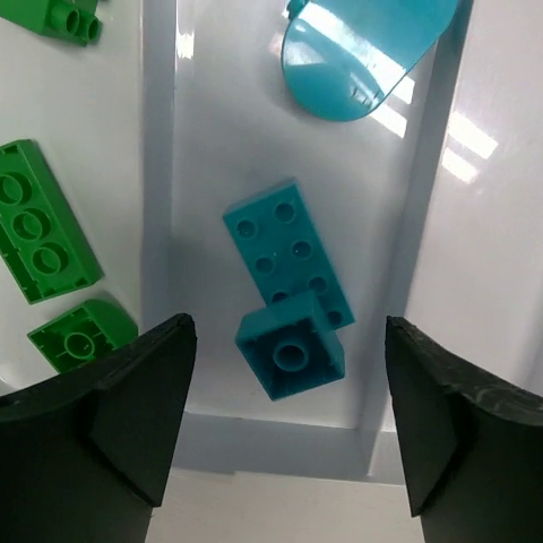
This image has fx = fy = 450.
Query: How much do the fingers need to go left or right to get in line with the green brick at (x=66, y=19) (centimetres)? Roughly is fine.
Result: 7 to the left
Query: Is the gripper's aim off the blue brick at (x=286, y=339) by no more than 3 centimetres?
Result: Yes
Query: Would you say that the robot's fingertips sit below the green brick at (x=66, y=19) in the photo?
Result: Yes
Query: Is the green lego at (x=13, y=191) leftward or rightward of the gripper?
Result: left
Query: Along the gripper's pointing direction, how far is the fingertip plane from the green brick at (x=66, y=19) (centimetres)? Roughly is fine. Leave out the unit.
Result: 7
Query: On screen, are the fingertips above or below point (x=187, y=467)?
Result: Above
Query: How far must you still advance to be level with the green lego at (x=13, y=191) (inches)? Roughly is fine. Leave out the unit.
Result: 2
